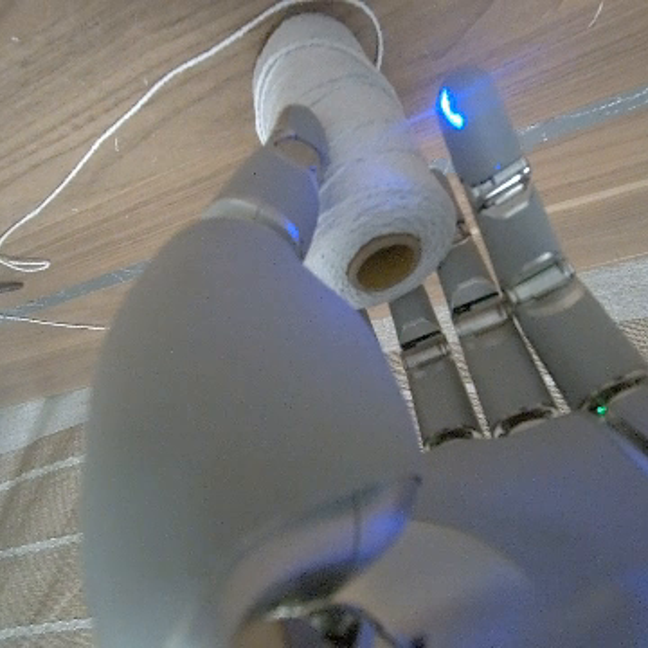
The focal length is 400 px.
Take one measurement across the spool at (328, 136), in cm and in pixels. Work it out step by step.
True span ≈ 10.5 cm
Endpoints: (275, 34), (409, 290)
Span in pixels = √((409 - 275)² + (290 - 34)²) = 289 px
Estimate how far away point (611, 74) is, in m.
0.198
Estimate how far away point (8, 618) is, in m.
0.612
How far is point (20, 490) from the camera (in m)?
0.666
